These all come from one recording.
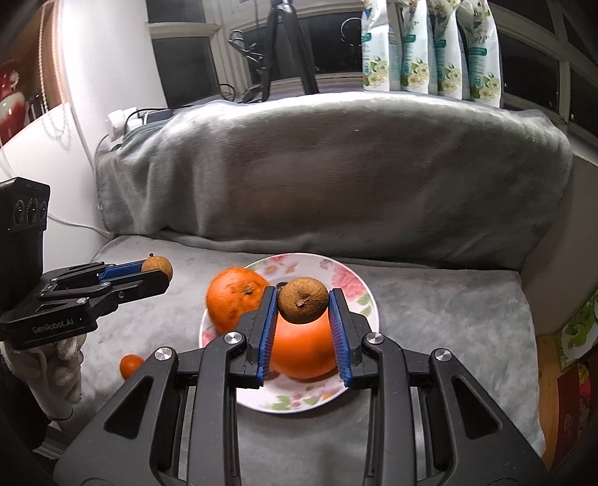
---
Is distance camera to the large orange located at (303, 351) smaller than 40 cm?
yes
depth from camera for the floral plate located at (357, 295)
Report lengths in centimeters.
22.2 cm.
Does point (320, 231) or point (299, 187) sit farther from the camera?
That's point (320, 231).
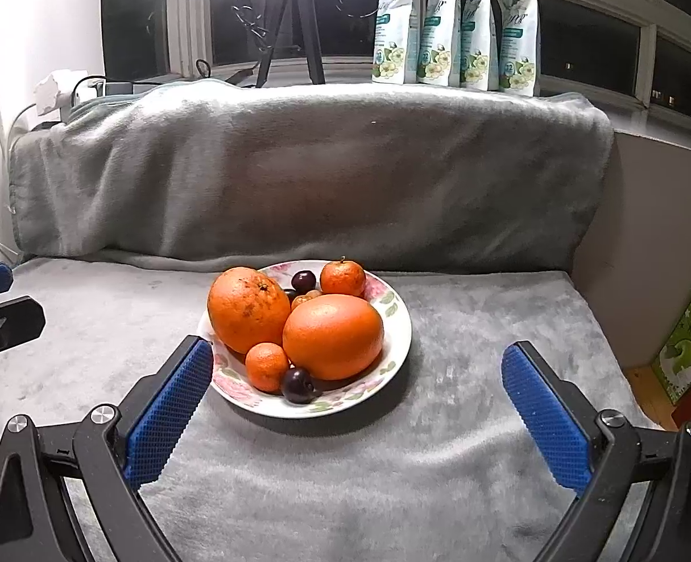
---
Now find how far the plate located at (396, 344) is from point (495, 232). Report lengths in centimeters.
It comes to 17.8 cm.
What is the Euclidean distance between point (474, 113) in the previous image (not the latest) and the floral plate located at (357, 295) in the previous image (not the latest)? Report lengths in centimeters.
About 21.7 cm, straight-line.
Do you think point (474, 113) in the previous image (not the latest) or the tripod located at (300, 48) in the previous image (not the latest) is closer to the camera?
Point (474, 113) in the previous image (not the latest) is closer to the camera.
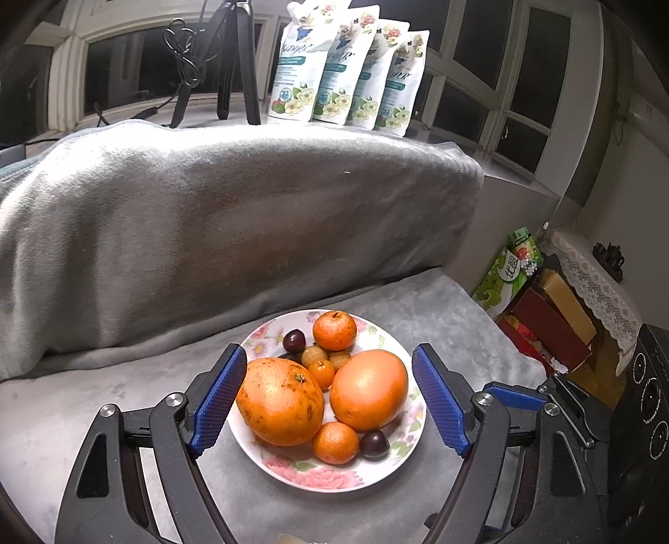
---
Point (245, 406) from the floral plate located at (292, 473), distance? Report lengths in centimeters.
Best guess: 6.5 cm.
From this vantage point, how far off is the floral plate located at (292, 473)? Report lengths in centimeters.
14.8 cm.
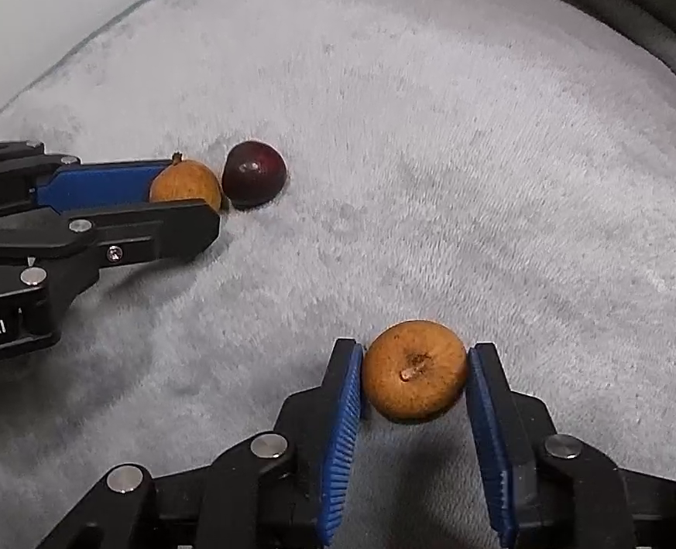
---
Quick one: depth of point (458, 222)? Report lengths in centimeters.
Roughly 15.0 cm.
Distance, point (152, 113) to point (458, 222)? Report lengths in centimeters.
The distance is about 15.1 cm.
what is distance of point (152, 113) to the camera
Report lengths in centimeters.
It's 20.5 cm away.
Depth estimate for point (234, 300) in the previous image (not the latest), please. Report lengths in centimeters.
25.5 cm, roughly.
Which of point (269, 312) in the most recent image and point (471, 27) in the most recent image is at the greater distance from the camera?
Point (471, 27) in the most recent image sits farther back.
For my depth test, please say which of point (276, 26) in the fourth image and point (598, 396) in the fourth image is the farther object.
The more distant is point (276, 26) in the fourth image.
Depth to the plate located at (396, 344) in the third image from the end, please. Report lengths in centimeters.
I'd say 27.3 cm.
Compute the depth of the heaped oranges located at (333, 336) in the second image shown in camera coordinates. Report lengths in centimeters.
23.9 cm.
